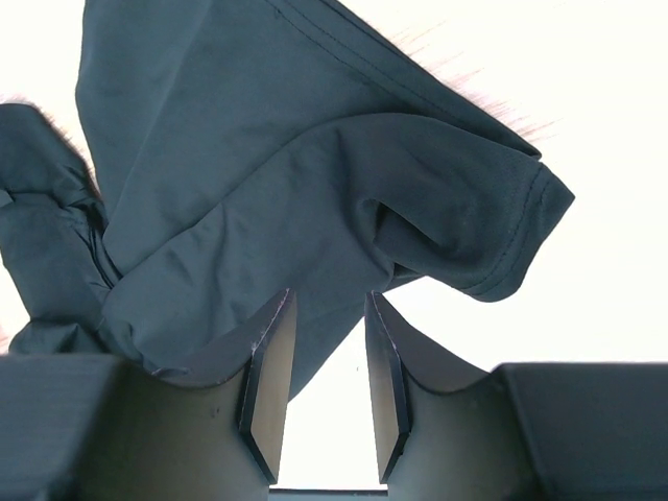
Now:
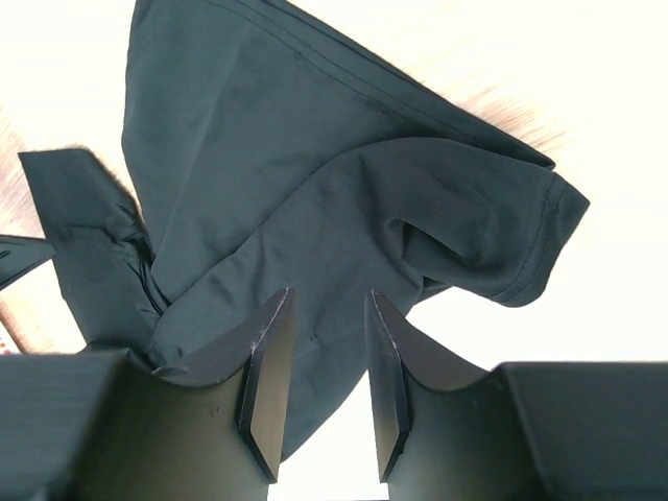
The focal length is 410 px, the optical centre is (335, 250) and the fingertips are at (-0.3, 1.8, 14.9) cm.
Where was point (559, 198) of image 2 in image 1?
[544, 190]
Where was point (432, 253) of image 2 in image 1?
[406, 238]
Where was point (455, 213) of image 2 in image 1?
[434, 197]
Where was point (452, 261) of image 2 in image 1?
[427, 249]
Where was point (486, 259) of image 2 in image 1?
[463, 249]
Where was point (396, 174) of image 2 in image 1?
[374, 152]
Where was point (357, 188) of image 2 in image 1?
[331, 163]
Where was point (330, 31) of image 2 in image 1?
out of view
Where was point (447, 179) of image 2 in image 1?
[428, 160]
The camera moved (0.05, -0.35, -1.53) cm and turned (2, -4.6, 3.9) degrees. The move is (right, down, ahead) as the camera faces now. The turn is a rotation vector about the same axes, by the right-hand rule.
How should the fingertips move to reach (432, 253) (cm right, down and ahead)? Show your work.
In image 1: (406, 238)
Lens distortion: small
Corrected for the turn = (406, 238) rotated by (-2, 4.6, -3.9) degrees = (440, 246)
Parallax in x = 440 - 432 = 8 px, too small to triangulate
Depth: about 20.8 cm
Right of the camera = (x - centre x) * depth / focal length = (432 - 335) * 20.8 / 410 = 4.9 cm
Down from the camera = (y - centre y) * depth / focal length = (253 - 250) * 20.8 / 410 = 0.2 cm
Offset = (right, down, depth) - fingertips = (4.9, 0.2, 20.8) - (-0.3, 1.8, 14.9) = (5.2, -1.6, 5.9) cm
Between the fingers? no
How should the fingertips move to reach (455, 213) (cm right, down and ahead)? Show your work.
In image 1: (434, 197)
Lens distortion: small
Corrected for the turn = (434, 197) rotated by (-2, 4.6, -3.9) degrees = (466, 203)
Parallax in x = 466 - 455 = 11 px
Pixels from centre = 466 - 335 = 131 px
Depth = (focal length * move right - pixels from centre * move ahead) / parallax = (410 * 0.05 - 131 * (-1.53)) / 11 = (20.5 - (-200.43)) / 11 = 220.93 / 11 = 20.1 cm
Right of the camera = (x - centre x) * depth / focal length = (455 - 335) * 20.1 / 410 = 5.9 cm
Down from the camera = (y - centre y) * depth / focal length = (213 - 250) * 20.1 / 410 = -1.8 cm
Offset = (right, down, depth) - fingertips = (5.9, -1.8, 20.1) - (-0.3, 1.8, 14.9) = (6.2, -3.6, 5.2) cm
Between the fingers? no
